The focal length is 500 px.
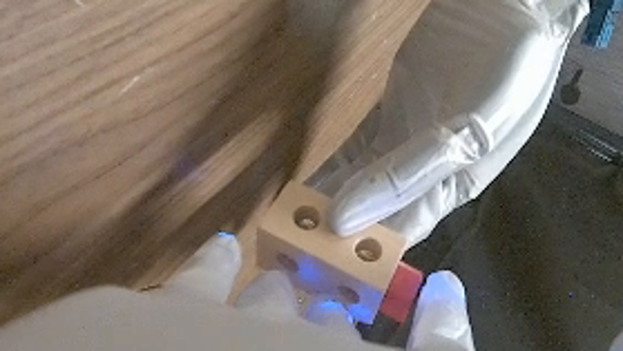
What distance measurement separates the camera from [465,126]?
240 millimetres

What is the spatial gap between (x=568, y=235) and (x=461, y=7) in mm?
787

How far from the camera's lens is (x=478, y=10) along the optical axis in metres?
0.259

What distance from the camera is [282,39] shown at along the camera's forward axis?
11.06 inches

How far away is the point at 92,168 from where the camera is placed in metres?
0.210

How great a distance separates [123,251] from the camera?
244mm

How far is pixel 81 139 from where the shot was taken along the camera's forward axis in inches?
7.91

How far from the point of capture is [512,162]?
103.1cm

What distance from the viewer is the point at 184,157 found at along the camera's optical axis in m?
0.252

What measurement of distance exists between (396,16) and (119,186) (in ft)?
0.834

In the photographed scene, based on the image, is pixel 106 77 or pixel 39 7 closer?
pixel 39 7

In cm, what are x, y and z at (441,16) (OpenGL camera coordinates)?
(7.3, 8.0, -27.9)

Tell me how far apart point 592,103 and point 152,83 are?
231.5cm

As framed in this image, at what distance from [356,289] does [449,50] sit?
0.421 ft

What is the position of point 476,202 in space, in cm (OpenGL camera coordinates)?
(33.1, -4.9, -94.7)

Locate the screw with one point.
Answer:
(398,298)

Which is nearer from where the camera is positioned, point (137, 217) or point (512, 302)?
point (137, 217)

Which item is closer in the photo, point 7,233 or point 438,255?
point 7,233
